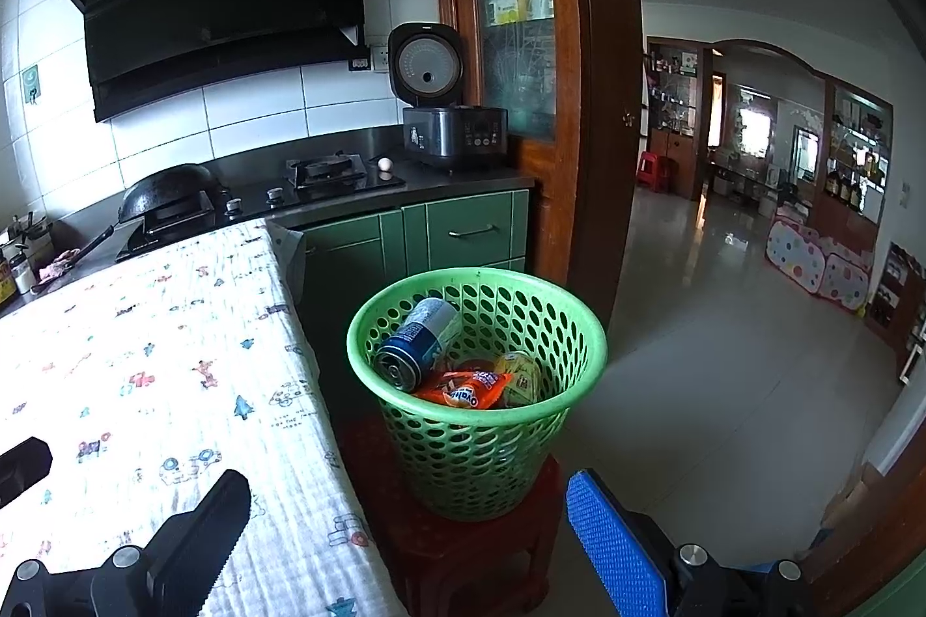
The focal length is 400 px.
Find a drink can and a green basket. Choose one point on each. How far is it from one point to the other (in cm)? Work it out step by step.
Drink can: at (408, 355), depth ≈ 42.0 cm
Green basket: at (470, 463), depth ≈ 38.1 cm
Gap in the image plane ≈ 12.3 cm
Depth gap = 42.0 − 38.1 = 3.9 cm
Straight-line distance = √(gap in the image plane² + depth gap²) = √(12.3² + 3.9²) = 12.9 cm
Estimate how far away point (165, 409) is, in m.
0.312
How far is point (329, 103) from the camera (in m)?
1.135
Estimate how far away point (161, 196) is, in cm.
84.4
